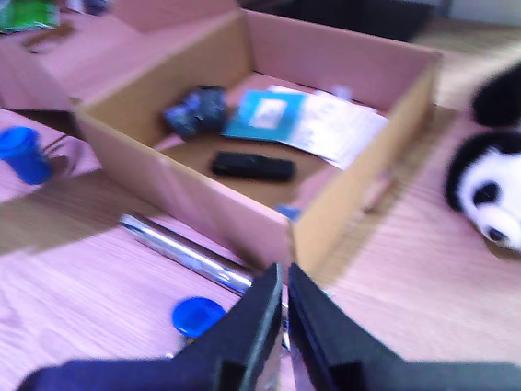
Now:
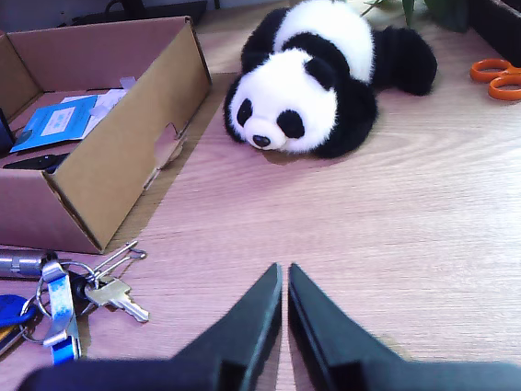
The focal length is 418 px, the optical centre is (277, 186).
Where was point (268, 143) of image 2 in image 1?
[503, 238]
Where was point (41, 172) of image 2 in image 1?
[286, 219]
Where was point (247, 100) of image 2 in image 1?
[494, 185]
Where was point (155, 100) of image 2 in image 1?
[386, 145]
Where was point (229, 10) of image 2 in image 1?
[457, 23]
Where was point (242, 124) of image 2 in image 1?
[477, 206]
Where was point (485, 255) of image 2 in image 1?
out of view
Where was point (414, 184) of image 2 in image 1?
out of view
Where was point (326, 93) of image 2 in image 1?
out of view
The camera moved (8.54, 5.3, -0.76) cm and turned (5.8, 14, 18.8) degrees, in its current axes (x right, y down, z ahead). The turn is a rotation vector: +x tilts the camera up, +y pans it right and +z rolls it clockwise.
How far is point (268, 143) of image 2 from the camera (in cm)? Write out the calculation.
In image 1: (503, 238)
Lens distortion: small
Corrected for the turn = (503, 238) rotated by (-5.8, -14, -18.8) degrees = (398, 220)
Disparity in x = 398 − 268 = 130 px
Pixels from centre = 398 − 277 = 121 px
Depth = (focal length × move right − pixels from centre × move ahead) ÷ disparity = (418 × 8.54 − 121 × (-0.76)) ÷ 130 = (3569.72 − (-91.96)) ÷ 130 = 3661.68 ÷ 130 = 28.2 cm
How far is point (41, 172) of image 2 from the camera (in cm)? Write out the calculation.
In image 1: (286, 219)
Lens distortion: small
Corrected for the turn = (286, 219) rotated by (-5.8, -14, -18.8) degrees = (201, 275)
Disparity in x = 201 − 41 = 160 px
Pixels from centre = 201 − 277 = -76 px
Depth = (focal length × move right − pixels from centre × move ahead) ÷ disparity = (418 × 8.54 − (-76) × (-0.76)) ÷ 160 = (3569.72 − 57.76) ÷ 160 = 3511.96 ÷ 160 = 21.9 cm
